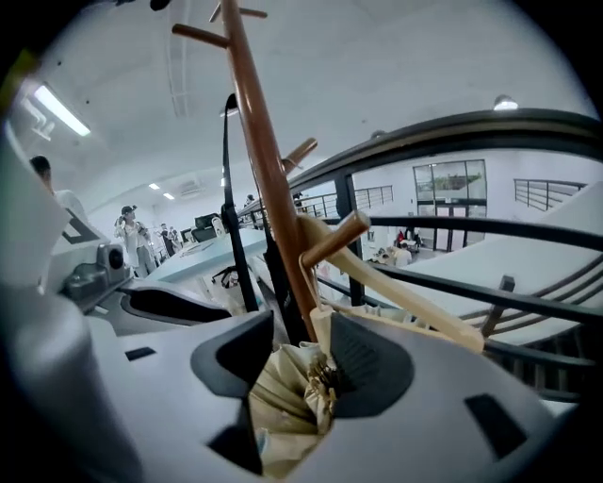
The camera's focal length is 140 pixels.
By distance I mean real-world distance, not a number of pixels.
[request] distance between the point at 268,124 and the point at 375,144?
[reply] The distance from the point at 268,124 to the point at 375,144 is 32.1 cm.
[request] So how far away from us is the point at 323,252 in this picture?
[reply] Along the camera's viewing axis, the point at 323,252 is 12.6 cm out.
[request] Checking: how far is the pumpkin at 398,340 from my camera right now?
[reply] I can't spot any pumpkin.
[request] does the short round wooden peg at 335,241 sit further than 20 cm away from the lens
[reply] No
